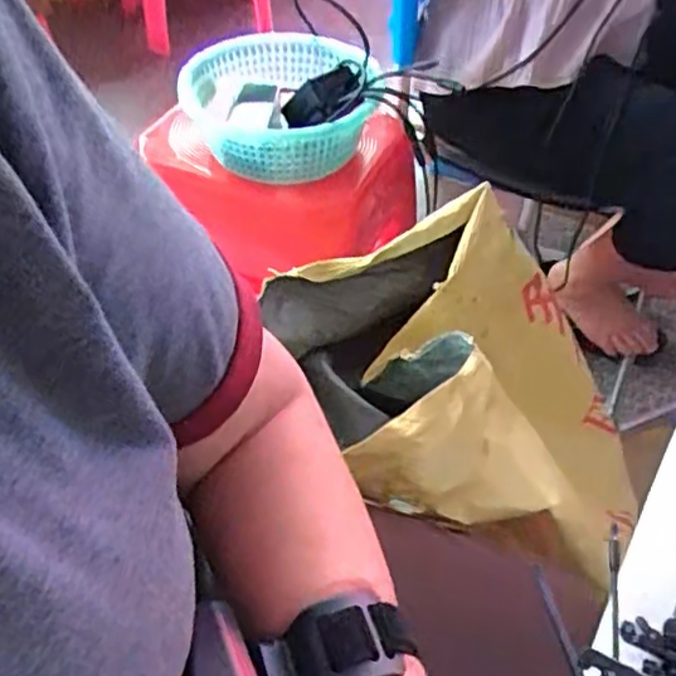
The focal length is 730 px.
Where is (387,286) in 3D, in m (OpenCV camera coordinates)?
(0.050, -0.052, 0.738)

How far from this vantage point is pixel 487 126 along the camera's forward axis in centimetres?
104.9

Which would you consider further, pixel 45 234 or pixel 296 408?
pixel 296 408

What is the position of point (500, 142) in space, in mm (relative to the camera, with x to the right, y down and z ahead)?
(234, -282, 1053)

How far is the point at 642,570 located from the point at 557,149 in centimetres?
77.5

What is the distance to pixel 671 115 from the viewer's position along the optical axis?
0.812 m

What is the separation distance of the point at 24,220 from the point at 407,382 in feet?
1.737

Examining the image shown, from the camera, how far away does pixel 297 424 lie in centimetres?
35.0

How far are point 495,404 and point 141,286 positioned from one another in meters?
0.439

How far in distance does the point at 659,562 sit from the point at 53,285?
0.978 ft

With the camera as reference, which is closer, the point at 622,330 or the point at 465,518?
the point at 465,518

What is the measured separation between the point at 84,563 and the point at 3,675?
0.112ft

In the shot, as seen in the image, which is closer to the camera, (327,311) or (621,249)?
(327,311)

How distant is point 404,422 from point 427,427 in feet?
0.077

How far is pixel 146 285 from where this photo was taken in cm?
25.3

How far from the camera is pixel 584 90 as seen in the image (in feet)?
2.970

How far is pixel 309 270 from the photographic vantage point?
2.292 ft

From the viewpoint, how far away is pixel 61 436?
21.1 cm

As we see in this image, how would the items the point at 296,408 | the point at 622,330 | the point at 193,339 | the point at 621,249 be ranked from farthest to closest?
the point at 622,330 → the point at 621,249 → the point at 296,408 → the point at 193,339

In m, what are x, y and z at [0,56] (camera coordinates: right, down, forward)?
(-0.092, -0.077, 0.198)

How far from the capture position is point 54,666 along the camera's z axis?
19.4 centimetres

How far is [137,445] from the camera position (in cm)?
24.0

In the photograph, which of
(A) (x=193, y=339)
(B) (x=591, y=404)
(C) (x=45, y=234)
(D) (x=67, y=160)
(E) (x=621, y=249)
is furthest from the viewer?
(E) (x=621, y=249)
